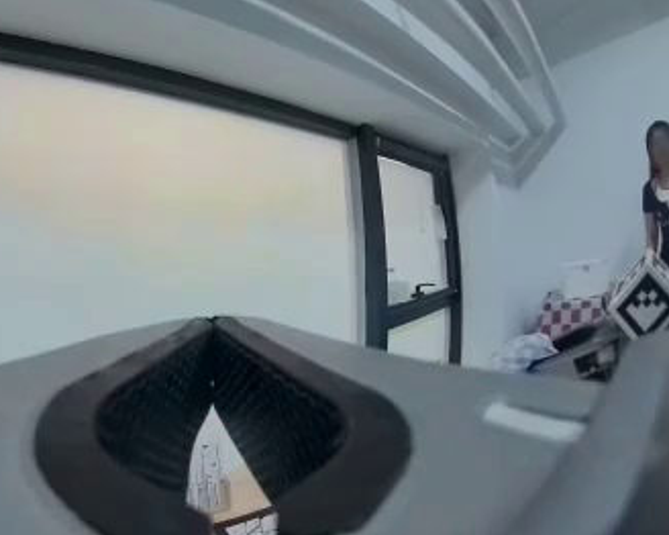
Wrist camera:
Which one's further back, the spot at pixel (482, 225) or the spot at pixel (323, 127)? Answer in a sentence. The spot at pixel (482, 225) is farther.
Compute the norm of the vector from the spot at pixel (441, 348) to the spot at pixel (400, 215). Use m. Answer in a sentence. It comes to 0.92 m.
Depth to the spot at pixel (441, 348), please. Use m. Answer in a sentence. I'd say 2.06 m.
